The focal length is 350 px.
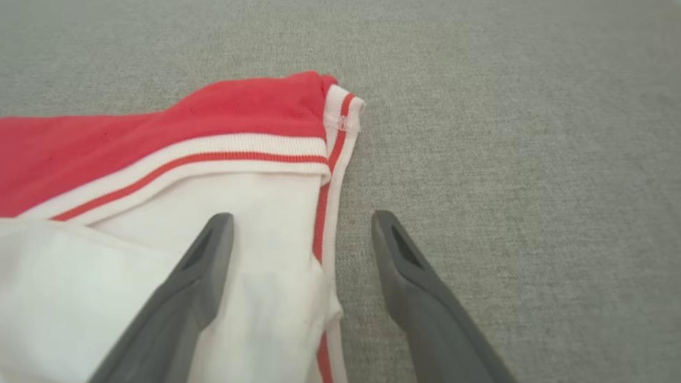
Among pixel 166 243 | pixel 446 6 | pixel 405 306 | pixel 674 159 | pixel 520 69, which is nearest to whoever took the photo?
pixel 405 306

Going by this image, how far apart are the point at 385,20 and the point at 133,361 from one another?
0.21 metres

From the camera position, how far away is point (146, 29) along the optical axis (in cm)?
20.6

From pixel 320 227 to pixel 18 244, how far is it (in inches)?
3.99

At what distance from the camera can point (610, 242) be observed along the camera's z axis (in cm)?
11.9

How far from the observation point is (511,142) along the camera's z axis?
147 millimetres

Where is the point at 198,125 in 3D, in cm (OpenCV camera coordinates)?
(-5.3, -2.5, 12.8)

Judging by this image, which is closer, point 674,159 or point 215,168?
point 215,168

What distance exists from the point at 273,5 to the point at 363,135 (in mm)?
136

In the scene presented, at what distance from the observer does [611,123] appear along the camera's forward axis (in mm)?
157

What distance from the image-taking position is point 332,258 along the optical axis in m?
0.11

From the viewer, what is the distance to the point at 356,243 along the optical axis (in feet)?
0.38

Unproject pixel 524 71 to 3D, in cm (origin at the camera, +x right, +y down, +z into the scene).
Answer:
(9.1, -6.0, 18.0)

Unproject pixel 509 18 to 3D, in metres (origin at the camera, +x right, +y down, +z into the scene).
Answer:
(0.100, -0.104, 0.217)

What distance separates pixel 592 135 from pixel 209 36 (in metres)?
0.20

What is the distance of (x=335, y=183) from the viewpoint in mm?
127

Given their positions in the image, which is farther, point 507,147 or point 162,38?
point 162,38

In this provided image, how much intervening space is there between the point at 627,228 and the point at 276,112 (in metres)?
0.13

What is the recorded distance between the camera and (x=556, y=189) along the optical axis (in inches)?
5.22

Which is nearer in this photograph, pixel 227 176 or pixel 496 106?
pixel 227 176

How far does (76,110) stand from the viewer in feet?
0.51

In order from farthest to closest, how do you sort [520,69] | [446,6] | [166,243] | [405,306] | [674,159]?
[446,6] → [520,69] → [674,159] → [166,243] → [405,306]

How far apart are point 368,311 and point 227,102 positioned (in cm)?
9.4
